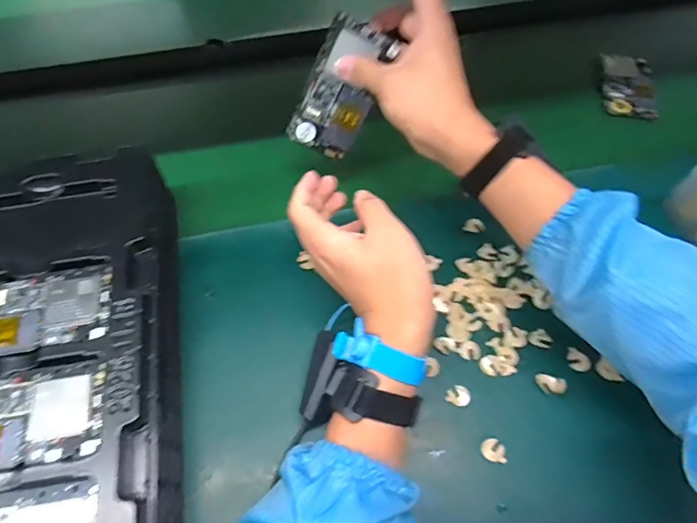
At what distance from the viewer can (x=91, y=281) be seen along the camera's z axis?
353 millimetres

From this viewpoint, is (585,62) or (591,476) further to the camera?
(585,62)

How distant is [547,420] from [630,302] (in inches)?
5.42

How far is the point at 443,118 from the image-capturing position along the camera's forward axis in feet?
1.218

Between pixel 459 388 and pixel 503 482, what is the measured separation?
78 mm

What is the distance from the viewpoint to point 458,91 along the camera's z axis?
37.6cm

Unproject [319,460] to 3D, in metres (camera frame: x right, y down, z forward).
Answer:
(-0.020, 0.135, 0.303)

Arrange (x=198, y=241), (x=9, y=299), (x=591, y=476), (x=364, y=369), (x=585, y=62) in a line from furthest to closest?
(x=585, y=62) > (x=198, y=241) > (x=591, y=476) > (x=9, y=299) > (x=364, y=369)

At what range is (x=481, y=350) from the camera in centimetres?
42.5

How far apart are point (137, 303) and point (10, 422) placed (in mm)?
118

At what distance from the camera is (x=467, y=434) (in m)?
0.389

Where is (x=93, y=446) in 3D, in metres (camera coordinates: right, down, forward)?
(-0.179, 0.129, 0.297)

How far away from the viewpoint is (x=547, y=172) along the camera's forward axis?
0.366 m

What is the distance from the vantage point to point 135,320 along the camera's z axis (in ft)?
1.086

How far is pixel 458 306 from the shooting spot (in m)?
0.444

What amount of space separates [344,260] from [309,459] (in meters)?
0.141

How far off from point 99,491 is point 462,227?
0.409 meters

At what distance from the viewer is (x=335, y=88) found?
1.420ft

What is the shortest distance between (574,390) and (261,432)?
279 mm

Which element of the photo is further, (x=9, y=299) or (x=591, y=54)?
(x=591, y=54)

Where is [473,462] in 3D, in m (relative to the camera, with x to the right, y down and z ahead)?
(0.102, 0.165, 0.378)

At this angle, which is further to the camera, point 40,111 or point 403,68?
point 40,111

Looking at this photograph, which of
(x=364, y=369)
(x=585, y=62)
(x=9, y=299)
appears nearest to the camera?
(x=364, y=369)
